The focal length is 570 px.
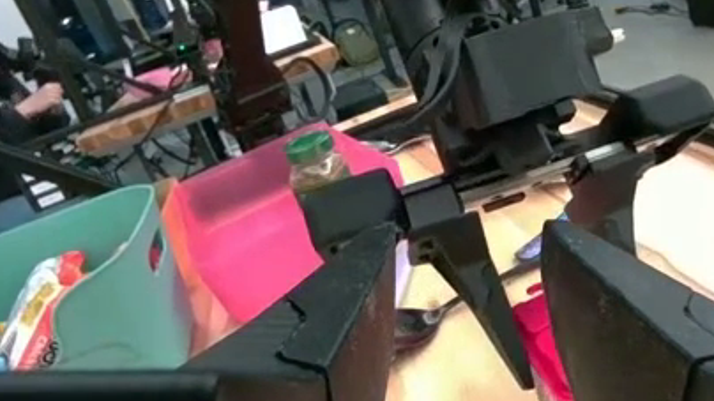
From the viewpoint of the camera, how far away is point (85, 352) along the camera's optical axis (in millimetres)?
367

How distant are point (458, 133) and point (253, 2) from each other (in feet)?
1.341

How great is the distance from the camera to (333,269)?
8.7 cm

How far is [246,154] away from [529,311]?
0.514 metres

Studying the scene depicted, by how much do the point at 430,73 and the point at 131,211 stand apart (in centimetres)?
35.8

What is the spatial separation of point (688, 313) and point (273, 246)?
548mm

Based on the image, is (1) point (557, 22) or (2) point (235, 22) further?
(2) point (235, 22)

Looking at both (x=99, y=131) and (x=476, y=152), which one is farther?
(x=99, y=131)

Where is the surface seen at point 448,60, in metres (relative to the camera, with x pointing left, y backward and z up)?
(-0.037, -0.227, 0.057)

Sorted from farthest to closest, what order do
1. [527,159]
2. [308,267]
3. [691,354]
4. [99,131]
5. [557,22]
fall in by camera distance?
[99,131], [308,267], [527,159], [557,22], [691,354]

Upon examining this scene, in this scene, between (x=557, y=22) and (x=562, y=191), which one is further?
(x=562, y=191)

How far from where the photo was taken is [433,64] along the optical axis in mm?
238

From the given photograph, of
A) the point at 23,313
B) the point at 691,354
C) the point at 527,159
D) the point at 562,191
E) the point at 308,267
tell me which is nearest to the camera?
the point at 691,354

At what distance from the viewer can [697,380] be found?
59mm

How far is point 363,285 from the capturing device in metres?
0.080

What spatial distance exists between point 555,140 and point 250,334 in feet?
0.675

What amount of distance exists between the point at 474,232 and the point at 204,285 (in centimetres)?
39.7

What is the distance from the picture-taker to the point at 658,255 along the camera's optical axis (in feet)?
1.206

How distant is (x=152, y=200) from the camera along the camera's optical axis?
1.525ft

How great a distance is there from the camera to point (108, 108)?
1928 mm

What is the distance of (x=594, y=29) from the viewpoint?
0.204 metres

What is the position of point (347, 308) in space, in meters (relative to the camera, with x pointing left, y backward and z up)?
(0.001, -0.074, -0.013)

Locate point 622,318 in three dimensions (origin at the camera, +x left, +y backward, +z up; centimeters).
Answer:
(-3.6, -7.6, -1.6)
